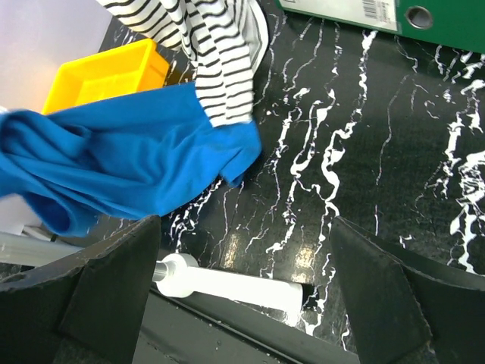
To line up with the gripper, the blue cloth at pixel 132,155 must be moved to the right in this image.
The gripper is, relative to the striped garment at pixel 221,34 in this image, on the right.
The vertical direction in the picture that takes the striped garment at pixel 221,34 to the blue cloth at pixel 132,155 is down.
